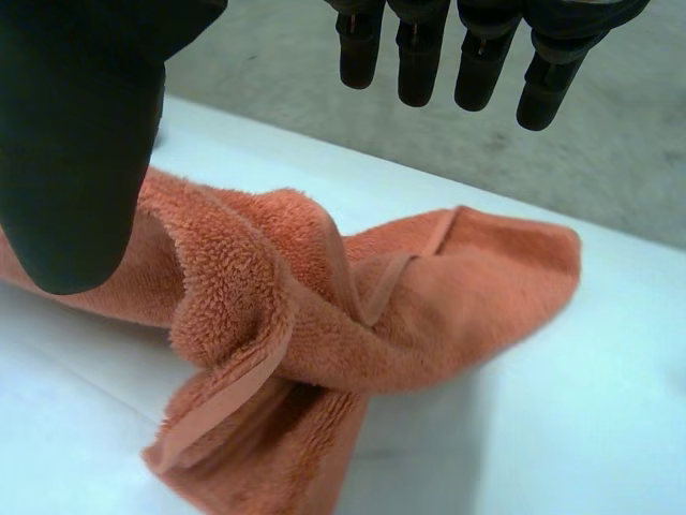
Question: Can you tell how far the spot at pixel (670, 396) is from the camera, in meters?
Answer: 0.34

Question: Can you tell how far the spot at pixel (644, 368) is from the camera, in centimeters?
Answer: 36

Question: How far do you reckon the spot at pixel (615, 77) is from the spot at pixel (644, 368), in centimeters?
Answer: 35

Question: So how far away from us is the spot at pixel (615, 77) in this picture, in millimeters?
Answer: 506

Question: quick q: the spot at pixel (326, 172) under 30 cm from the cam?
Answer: no

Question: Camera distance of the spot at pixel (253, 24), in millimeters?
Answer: 680

